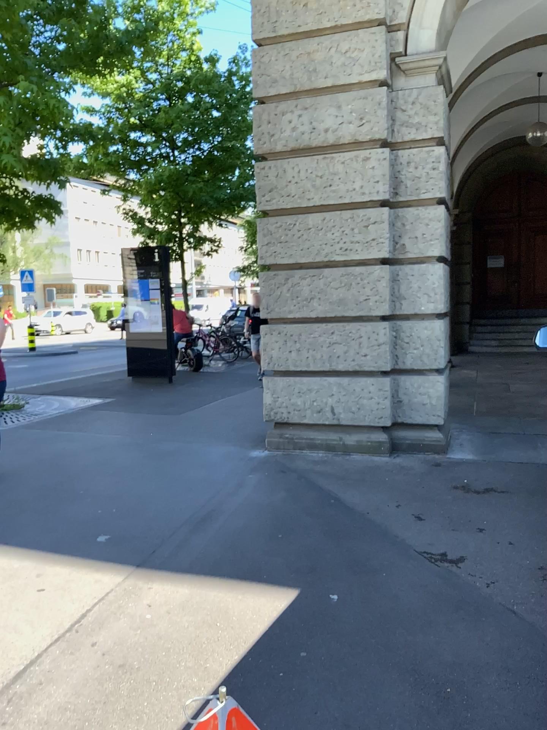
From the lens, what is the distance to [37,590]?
309 cm

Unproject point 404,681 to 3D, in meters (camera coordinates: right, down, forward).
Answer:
(0.50, 1.21, 2.33)

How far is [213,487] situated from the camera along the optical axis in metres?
4.77

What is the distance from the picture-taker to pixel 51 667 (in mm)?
2398

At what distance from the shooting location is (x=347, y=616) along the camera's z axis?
9.24ft

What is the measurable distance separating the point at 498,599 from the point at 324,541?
1.07 m

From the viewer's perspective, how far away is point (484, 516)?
13.3ft

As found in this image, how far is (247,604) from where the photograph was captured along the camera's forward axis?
115 inches

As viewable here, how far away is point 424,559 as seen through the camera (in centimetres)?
344

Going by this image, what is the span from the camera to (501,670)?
241cm

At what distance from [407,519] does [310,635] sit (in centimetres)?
160

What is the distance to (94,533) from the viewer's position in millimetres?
3867

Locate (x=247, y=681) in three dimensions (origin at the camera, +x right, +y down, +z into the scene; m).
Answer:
(-0.10, 1.22, 2.33)

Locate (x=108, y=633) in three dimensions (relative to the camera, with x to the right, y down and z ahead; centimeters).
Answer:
(-73, 118, 267)

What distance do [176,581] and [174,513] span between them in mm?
1056
